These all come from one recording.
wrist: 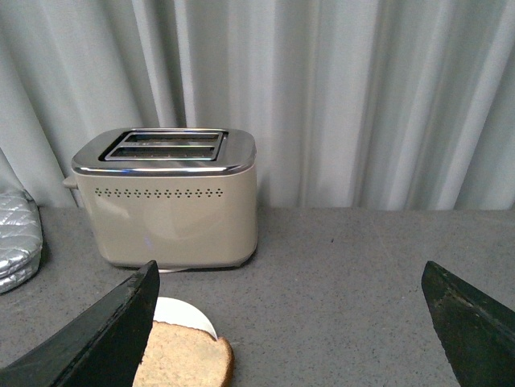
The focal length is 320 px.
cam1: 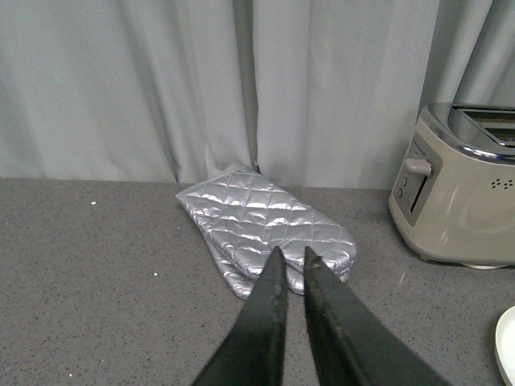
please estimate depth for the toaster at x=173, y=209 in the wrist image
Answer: 428 mm.
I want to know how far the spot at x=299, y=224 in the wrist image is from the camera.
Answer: 608 mm.
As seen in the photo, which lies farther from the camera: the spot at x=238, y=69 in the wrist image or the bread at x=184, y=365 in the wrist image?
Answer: The spot at x=238, y=69 in the wrist image.
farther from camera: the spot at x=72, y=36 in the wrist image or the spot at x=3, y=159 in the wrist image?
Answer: The spot at x=3, y=159 in the wrist image.
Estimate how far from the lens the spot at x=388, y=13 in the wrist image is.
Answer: 505 mm.
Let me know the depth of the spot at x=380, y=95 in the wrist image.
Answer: 584 mm.
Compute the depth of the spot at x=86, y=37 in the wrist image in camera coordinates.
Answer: 493 mm.
